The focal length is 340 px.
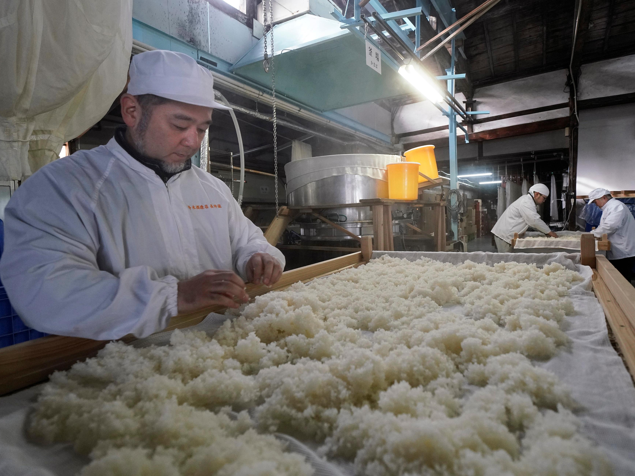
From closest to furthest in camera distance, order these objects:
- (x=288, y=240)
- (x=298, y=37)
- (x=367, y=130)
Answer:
(x=298, y=37) → (x=288, y=240) → (x=367, y=130)

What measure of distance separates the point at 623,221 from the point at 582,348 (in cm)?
537

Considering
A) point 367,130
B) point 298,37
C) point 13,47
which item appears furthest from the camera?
point 367,130

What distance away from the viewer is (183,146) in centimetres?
136

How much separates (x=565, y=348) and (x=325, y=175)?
10.2 feet

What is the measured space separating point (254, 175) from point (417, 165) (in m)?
3.13

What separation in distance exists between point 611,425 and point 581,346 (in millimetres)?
385

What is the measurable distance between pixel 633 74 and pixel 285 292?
30.1ft

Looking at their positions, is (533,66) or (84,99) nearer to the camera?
(84,99)

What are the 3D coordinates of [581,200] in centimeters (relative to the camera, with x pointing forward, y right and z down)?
(754, 575, -81)

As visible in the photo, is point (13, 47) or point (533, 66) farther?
point (533, 66)

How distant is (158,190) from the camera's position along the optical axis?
136 centimetres

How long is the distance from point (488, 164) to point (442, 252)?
8.87 m

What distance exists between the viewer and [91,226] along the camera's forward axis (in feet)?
3.81

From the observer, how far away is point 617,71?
23.0 feet

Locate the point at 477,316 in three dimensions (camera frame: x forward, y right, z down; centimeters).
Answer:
(116, 54, 26)

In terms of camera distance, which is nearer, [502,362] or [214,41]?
[502,362]

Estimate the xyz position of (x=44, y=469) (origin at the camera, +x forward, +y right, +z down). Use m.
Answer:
(0.47, -0.38, 0.32)

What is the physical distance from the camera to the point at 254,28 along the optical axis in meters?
3.91

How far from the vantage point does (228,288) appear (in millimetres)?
990

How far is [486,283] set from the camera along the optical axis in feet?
5.13

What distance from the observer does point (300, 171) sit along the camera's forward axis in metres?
3.96

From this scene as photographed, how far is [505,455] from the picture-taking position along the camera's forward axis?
1.59 feet
